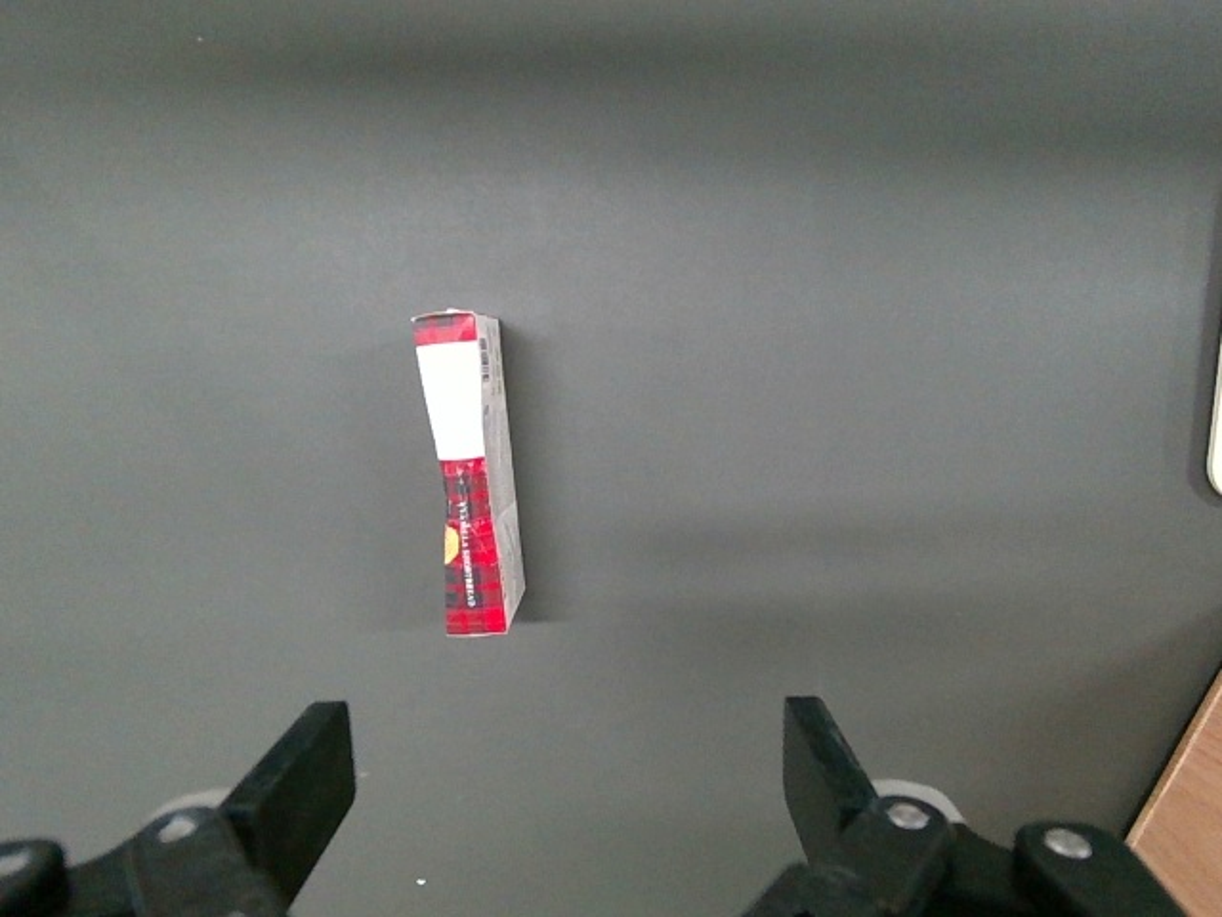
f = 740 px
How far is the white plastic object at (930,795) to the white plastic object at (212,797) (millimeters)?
That's roughly 575 mm.

